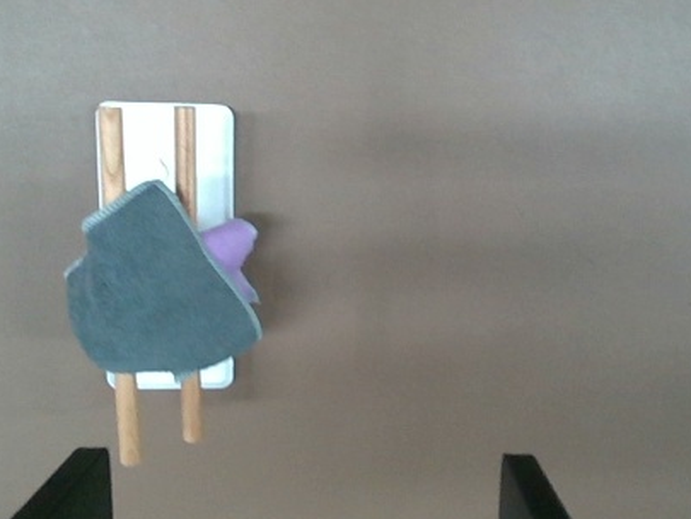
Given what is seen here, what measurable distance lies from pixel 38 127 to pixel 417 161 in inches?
11.99

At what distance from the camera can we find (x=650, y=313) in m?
0.614

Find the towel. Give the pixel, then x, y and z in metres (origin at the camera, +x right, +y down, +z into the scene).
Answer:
[161, 299], at (-0.118, 0.025, 0.424)

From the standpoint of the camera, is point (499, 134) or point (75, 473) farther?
point (499, 134)

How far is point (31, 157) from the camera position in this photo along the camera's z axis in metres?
0.519

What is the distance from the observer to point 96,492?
145 millimetres

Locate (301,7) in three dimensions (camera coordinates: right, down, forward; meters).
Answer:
(-0.035, -0.199, 0.516)

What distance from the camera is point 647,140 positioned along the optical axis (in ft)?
1.885

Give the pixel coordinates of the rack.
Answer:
(209, 132)

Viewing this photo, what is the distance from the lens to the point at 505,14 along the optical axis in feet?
1.756

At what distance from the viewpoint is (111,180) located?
0.405 metres

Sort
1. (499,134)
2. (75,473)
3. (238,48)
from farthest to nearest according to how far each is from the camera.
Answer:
(499,134) > (238,48) > (75,473)

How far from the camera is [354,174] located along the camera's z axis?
0.552 m

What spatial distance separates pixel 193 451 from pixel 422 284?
0.826 feet

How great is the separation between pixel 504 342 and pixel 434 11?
0.295m

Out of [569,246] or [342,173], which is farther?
[569,246]

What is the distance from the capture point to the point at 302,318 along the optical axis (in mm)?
576

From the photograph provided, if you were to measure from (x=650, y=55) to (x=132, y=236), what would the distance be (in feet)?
1.477

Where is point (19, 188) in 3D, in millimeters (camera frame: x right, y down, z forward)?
(-259, -57, 524)
